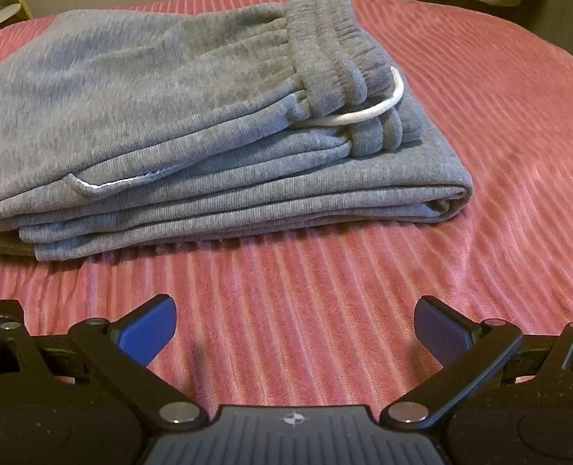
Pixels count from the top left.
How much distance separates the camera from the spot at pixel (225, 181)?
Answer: 19.6 centimetres.
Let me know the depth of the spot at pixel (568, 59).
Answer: 45.8 centimetres.
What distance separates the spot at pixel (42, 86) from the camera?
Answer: 22.3 centimetres.
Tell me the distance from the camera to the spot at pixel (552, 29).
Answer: 117.0 centimetres.
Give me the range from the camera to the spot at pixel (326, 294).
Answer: 19.7 centimetres.
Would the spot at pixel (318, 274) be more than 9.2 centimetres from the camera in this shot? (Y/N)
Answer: Y.
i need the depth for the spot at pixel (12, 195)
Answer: 17.1 centimetres.
